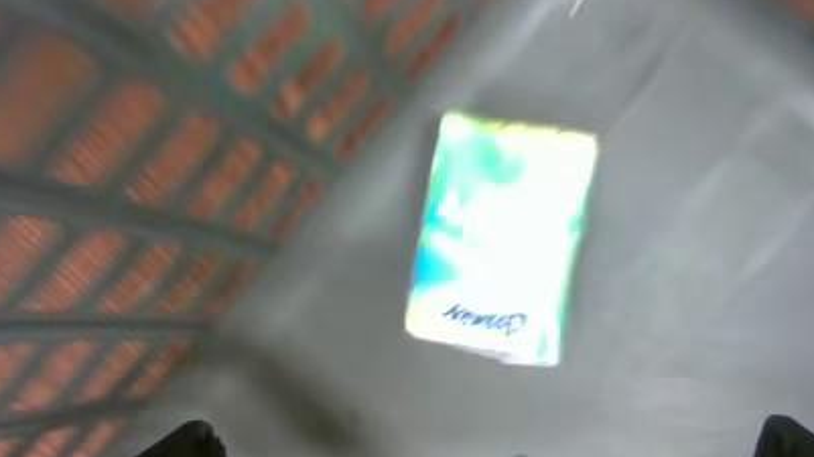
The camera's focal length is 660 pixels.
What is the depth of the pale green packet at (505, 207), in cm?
21.8
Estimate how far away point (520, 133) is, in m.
0.215
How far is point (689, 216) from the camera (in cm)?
23.6
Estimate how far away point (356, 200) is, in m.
0.239
